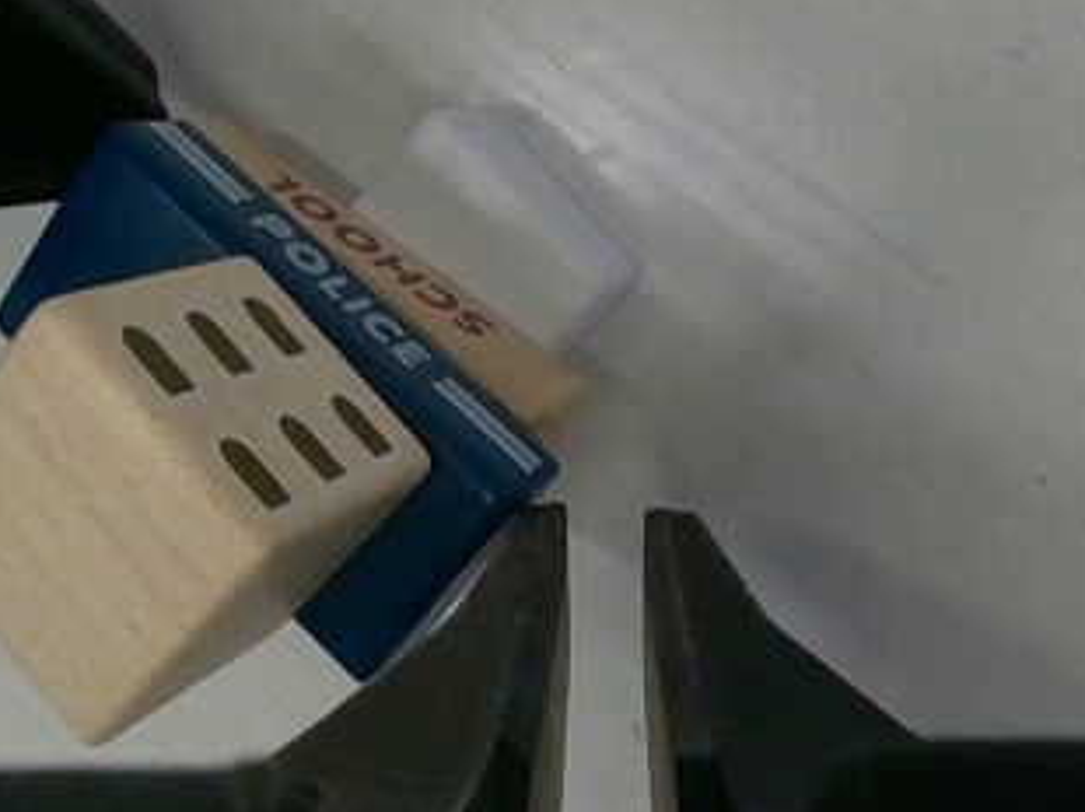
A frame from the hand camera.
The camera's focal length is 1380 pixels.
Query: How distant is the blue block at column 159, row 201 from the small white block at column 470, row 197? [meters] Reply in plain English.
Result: Around 0.038 meters.
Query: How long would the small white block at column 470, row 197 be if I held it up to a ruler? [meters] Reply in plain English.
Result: close to 0.030 meters
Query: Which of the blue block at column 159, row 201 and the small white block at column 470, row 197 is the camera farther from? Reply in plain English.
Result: Farther: the small white block
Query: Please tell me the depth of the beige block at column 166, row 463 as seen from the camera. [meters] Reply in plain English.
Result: Close to 0.110 meters.
